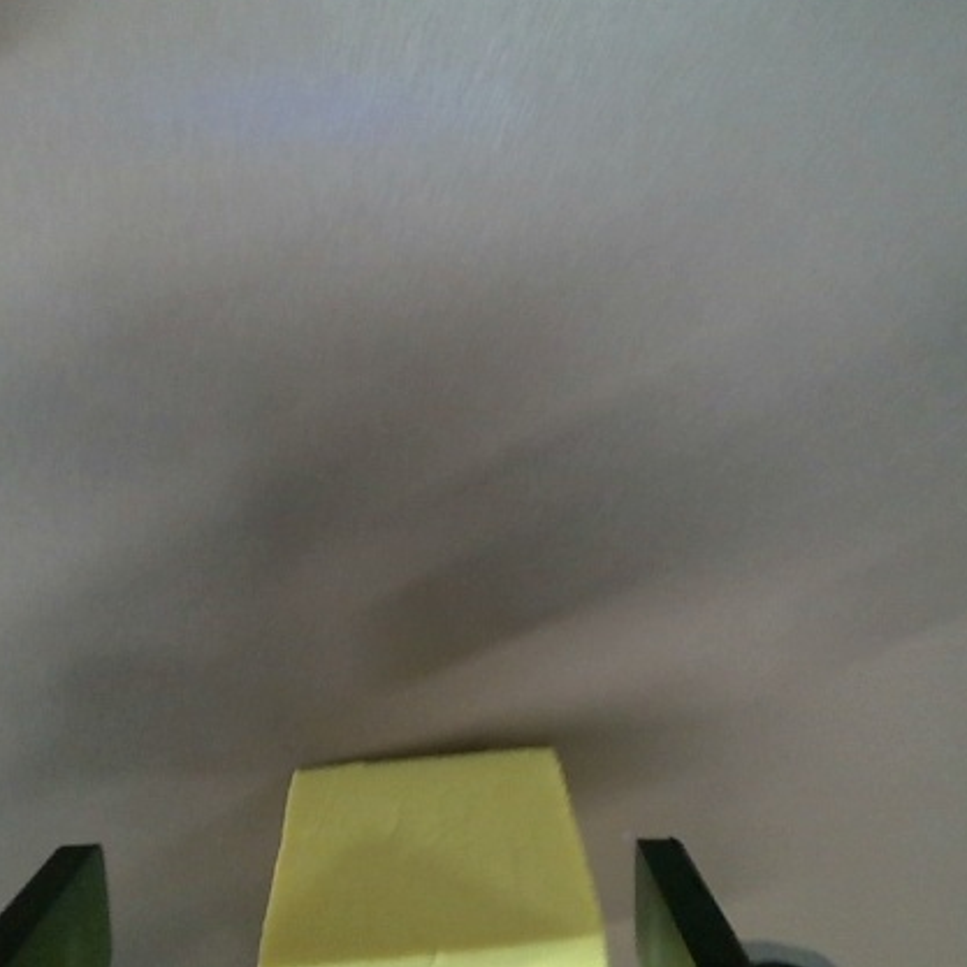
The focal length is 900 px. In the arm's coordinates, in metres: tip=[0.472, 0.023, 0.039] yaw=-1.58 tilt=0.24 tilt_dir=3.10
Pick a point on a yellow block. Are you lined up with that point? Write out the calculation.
Yellow block: at (434, 949)
Going straight down, the gripper lands at: (384, 719)
Offset right in the image ~ 0.011 m
Offset up in the image ~ -0.012 m
Image right, in the arm's axes = (cos(yaw), sin(yaw)) = (cos(-1.58), sin(-1.58)) = (-0.009, -1.000)
Image up, in the arm's axes = (-sin(yaw), cos(yaw)) = (1.000, -0.009)
Move = offset right * image right + offset up * image up = 0.011 * (-0.009, -1.000) + (-0.012) * (1.000, -0.009) = (-0.012, -0.011) m
New position = tip + move = (0.472, 0.023) + (-0.012, -0.011) = (0.460, 0.012) m
Length of the move = sqrt((-0.012)**2 + (-0.011)**2) = 0.016 m
Lined up (within 0.02 m)? 0.016 < 0.02, so yes
